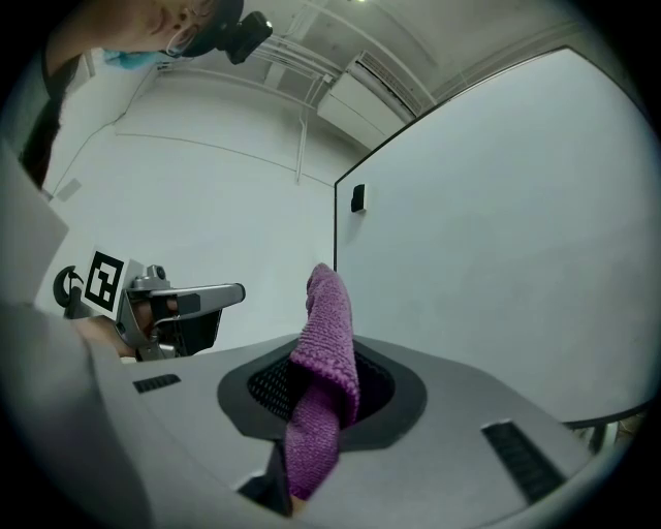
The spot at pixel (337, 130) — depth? 164.9 centimeters
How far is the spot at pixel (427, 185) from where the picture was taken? 37.2 centimeters
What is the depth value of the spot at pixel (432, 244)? 34.9 centimeters
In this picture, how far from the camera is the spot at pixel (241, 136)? 98.3 centimeters
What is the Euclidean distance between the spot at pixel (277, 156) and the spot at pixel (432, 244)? 133.9 centimeters
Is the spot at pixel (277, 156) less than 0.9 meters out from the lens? no
